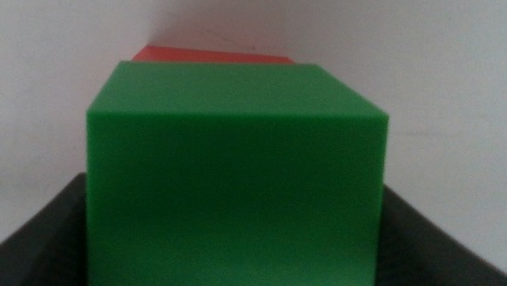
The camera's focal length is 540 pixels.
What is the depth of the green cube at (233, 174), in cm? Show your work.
True span ≈ 5.2 cm
Edge pixels: (87, 174), (382, 174)
Span in the image = 382 - 87 = 295 px
Depth = focal length * true span / span in the image = 540 * 5.2 / 295 = 9.5 cm
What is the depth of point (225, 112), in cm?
9.4
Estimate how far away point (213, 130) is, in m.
0.093
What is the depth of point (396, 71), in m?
0.182
